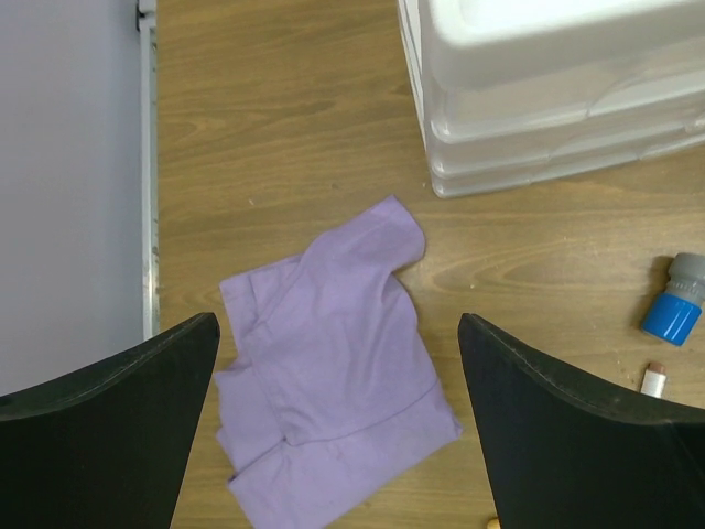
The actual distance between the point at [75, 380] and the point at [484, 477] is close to 33.6 cm.
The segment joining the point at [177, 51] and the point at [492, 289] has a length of 37.2 cm.
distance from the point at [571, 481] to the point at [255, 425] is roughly 31.3 cm
